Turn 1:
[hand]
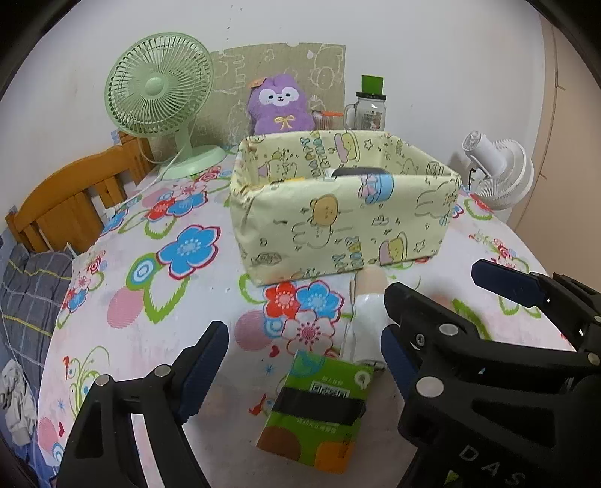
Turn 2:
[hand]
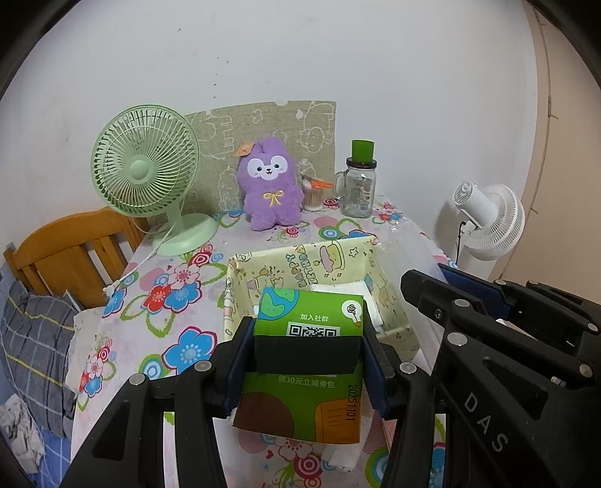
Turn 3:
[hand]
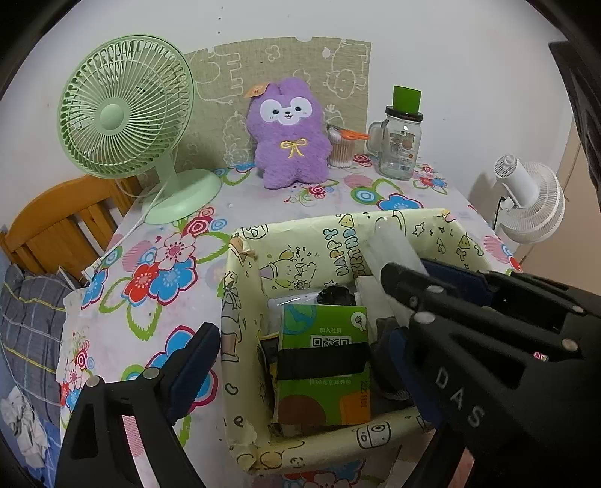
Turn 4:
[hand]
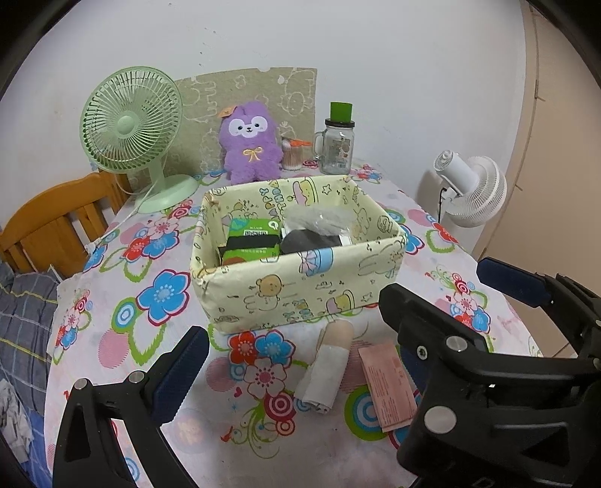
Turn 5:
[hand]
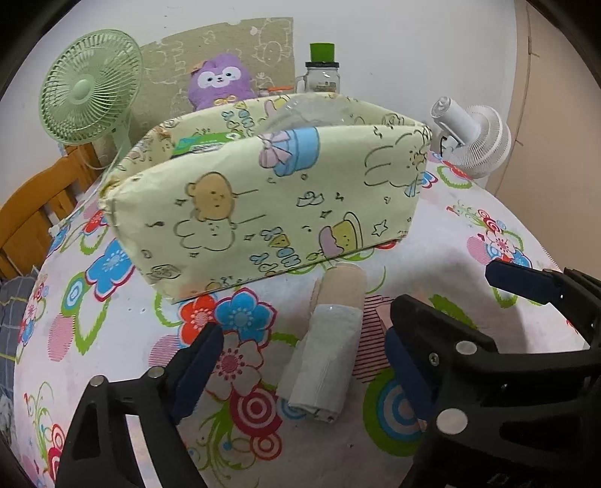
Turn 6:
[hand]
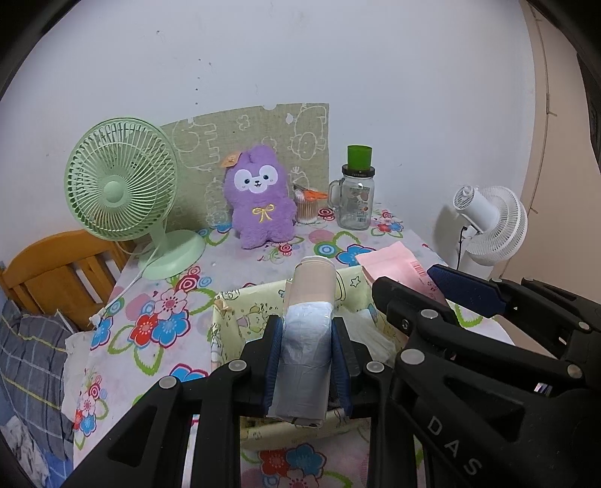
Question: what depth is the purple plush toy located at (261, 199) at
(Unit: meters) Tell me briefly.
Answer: Close to 0.443 meters.

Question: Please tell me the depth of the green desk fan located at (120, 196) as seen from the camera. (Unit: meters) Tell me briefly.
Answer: Looks like 0.257 meters.

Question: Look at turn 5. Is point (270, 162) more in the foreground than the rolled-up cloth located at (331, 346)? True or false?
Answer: true

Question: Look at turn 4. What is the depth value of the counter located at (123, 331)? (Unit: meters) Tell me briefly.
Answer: Close to 0.220 meters.

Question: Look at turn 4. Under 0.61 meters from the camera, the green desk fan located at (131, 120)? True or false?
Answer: true

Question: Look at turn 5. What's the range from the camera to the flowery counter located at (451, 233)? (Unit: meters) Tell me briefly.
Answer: 0.191 meters, roughly.

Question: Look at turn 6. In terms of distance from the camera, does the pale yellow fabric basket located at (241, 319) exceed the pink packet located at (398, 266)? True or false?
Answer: true

